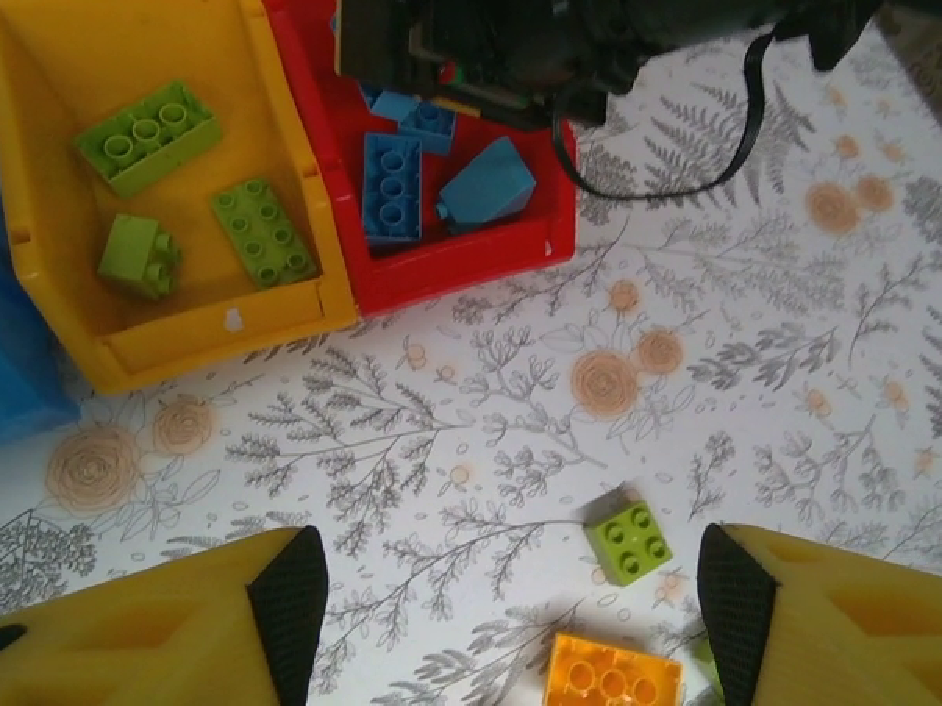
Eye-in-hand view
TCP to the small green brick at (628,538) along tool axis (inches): 6.3
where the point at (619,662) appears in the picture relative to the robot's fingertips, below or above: below
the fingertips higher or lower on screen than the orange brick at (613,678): higher
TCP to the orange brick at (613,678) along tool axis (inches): 4.6
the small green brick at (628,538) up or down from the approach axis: down
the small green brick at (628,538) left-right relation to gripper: right
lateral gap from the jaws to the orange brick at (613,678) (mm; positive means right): +51
